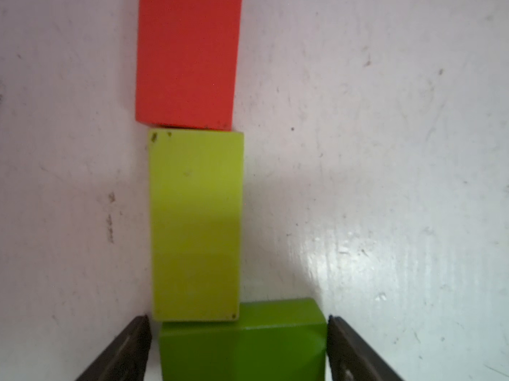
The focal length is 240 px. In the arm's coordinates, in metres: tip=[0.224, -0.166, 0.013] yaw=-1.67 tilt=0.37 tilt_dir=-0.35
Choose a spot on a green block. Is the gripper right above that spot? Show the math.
Green block: at (254, 357)
Going straight down, the gripper lands at: (235, 331)
Error right in the picture ≈ 0.006 m
Error up in the picture ≈ -0.002 m
Picture right, in the arm's axes = (cos(yaw), sin(yaw)) = (cos(-1.67), sin(-1.67)) = (-0.099, -0.995)
Picture up, in the arm's axes = (-sin(yaw), cos(yaw)) = (0.995, -0.099)
Move = error right × picture right + error up × picture up = 0.006 × (-0.099, -0.995) + (-0.002) × (0.995, -0.099) = (-0.003, -0.006) m
Target = tip + move = (0.224, -0.166) + (-0.003, -0.006) = (0.221, -0.172) m
Length of the move = √((-0.003)² + (-0.006)²) = 0.007 m
Lined up (within 0.02 m)? 0.007 < 0.02, so yes
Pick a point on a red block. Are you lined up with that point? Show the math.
Red block: at (189, 13)
Going straight down, the gripper lands at: (235, 331)
Error right in the picture ≈ -0.014 m
Error up in the picture ≈ 0.100 m
Picture right, in the arm's axes = (cos(yaw), sin(yaw)) = (cos(-1.67), sin(-1.67)) = (-0.099, -0.995)
Picture up, in the arm's axes = (-sin(yaw), cos(yaw)) = (0.995, -0.099)
Move = error right × picture right + error up × picture up = -0.014 × (-0.099, -0.995) + 0.100 × (0.995, -0.099) = (0.101, 0.004) m
Target = tip + move = (0.224, -0.166) + (0.101, 0.004) = (0.325, -0.162) m
Length of the move = √(0.101² + 0.004²) = 0.101 m
Lined up (within 0.02 m)? 0.101 ≥ 0.02, so no
